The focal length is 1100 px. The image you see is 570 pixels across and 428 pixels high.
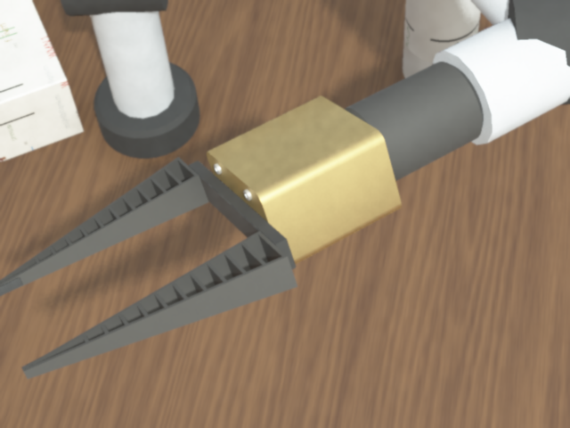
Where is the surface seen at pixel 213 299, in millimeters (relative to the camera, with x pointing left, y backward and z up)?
(29, -446, -35)

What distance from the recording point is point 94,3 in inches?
30.44

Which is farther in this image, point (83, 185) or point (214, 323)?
point (83, 185)

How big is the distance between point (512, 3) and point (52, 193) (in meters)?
0.482

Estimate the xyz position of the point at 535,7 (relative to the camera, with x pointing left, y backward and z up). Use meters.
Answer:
(-0.119, -0.521, 0.098)

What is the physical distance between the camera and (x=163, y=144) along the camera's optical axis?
2.932 ft

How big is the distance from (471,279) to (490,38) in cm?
33.6

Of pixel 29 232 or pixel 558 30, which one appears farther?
pixel 29 232

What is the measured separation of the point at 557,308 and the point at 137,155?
35.6 centimetres

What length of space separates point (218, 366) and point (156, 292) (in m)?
0.352

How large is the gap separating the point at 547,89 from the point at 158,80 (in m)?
0.412

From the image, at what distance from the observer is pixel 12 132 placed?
0.894 metres

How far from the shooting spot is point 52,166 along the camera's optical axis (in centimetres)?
91.0

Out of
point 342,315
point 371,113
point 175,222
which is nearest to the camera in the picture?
point 371,113

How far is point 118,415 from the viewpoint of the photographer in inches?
30.71

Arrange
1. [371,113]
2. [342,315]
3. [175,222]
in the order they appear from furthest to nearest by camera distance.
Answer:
[175,222] → [342,315] → [371,113]

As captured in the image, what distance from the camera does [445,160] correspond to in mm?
892

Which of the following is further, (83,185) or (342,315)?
(83,185)

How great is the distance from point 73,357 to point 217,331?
37.5 cm

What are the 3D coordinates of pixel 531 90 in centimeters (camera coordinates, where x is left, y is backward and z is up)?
(-11.6, -51.8, 5.8)

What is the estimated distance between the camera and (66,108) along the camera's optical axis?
0.899m

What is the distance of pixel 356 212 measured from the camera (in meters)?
0.491

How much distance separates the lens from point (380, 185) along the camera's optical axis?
19.35 inches
